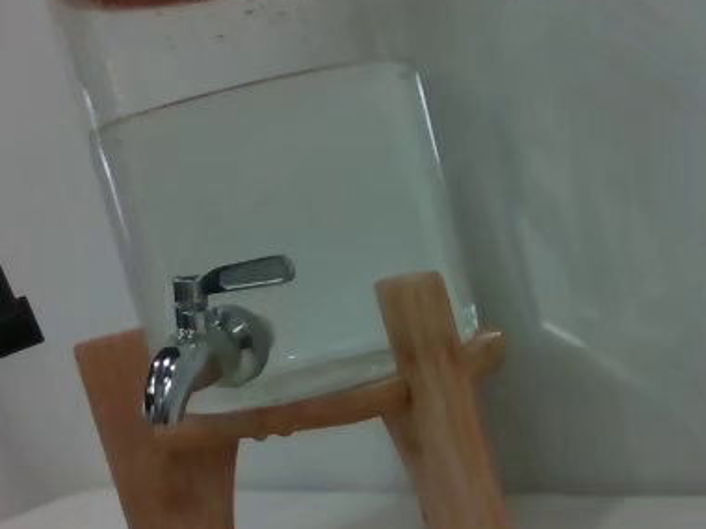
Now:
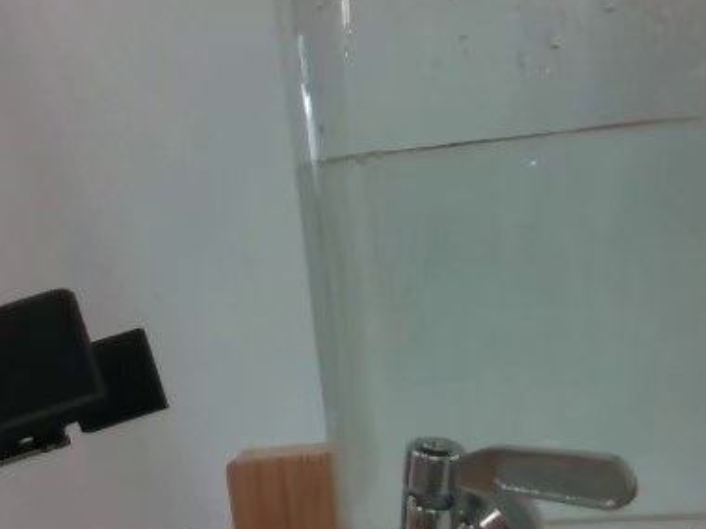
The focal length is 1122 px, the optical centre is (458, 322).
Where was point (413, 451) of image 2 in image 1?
[175, 280]
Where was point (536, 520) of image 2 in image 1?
[265, 325]
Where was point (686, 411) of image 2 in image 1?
[347, 247]
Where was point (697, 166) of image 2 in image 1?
[329, 100]
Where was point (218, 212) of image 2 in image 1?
[57, 229]
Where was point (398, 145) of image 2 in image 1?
[146, 111]
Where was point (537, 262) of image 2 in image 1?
[243, 170]
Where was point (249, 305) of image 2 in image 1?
[94, 299]
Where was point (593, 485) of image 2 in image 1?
[269, 271]
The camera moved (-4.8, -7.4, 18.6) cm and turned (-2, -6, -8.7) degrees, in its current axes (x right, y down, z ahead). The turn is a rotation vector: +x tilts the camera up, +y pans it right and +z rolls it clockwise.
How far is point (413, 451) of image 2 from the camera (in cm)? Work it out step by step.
In image 1: (175, 280)
Lens distortion: small
With the camera's turn undone = (175, 280) rotated by (2, 6, 8.7) degrees = (309, 209)
Parallax in y = 209 − 451 = -242 px
Pixels from centre = 209 − 322 = -113 px
Depth = (focal length × move down − pixels from centre × move ahead) / parallax = (1122 × (-7.4) − (-113) × 18.6) / (-242) = (-8302.8 − (-2101.8)) / (-242) = -6201 / (-242) = 25.6 cm
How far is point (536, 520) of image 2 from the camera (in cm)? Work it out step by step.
In image 1: (265, 325)
Lens distortion: small
With the camera's turn undone = (265, 325) rotated by (2, 6, 8.7) degrees = (388, 266)
Parallax in y = 266 − 520 = -254 px
Pixels from centre = 266 − 322 = -56 px
Depth = (focal length × move down − pixels from centre × move ahead) / parallax = (1122 × (-7.4) − (-56) × 18.6) / (-254) = (-8302.8 − (-1041.6)) / (-254) = -7261.2 / (-254) = 28.6 cm
